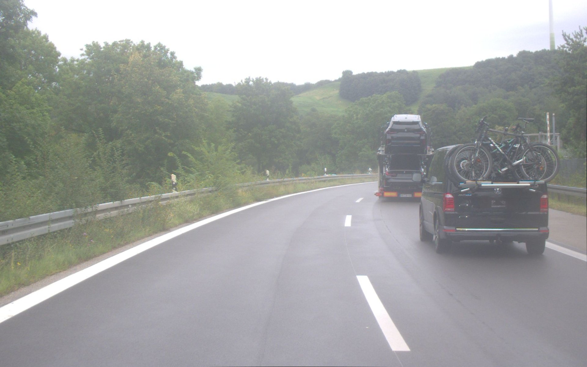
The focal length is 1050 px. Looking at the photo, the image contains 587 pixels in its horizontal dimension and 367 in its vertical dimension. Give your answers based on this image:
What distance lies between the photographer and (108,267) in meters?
14.8

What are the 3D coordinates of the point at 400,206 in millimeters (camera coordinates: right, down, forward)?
(4562, 1123, 43974)

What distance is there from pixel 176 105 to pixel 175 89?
2.76 feet

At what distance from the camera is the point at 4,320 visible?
9.89m

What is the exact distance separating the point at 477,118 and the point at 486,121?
169mm

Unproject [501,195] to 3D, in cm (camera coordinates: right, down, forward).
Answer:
(333, 25, 1661)

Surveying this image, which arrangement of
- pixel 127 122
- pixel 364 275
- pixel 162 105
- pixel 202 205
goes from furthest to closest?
1. pixel 127 122
2. pixel 162 105
3. pixel 202 205
4. pixel 364 275

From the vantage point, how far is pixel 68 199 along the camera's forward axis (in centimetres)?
1718

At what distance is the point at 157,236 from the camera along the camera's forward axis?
2060cm

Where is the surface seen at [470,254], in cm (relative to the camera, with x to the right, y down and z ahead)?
(287, 119, 1673)

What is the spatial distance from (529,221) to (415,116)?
1070 inches

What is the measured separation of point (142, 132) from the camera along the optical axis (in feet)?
186

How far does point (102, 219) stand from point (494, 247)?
7.17 m

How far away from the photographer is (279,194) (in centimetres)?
4677

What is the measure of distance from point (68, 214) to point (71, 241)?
83cm

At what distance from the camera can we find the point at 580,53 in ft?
241

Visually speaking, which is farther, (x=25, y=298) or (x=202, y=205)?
(x=202, y=205)

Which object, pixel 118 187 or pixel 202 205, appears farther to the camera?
pixel 202 205

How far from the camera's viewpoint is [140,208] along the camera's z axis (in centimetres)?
2312

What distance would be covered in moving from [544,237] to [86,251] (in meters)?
7.20

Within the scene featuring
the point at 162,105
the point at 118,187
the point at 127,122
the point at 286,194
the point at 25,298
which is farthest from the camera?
the point at 127,122

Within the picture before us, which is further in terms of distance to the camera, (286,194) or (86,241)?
(286,194)

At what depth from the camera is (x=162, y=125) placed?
55.7m
